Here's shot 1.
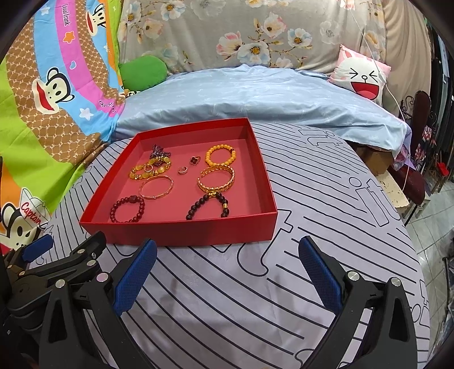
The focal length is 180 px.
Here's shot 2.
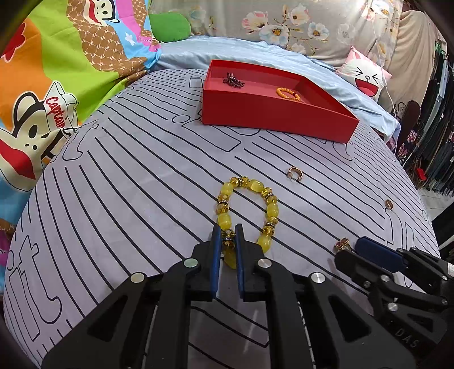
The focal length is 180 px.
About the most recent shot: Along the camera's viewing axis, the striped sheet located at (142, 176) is 15 cm out.
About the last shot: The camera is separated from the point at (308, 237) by 13 cm.
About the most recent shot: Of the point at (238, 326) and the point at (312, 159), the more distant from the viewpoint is the point at (312, 159).
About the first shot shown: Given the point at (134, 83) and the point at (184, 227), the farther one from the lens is the point at (134, 83).
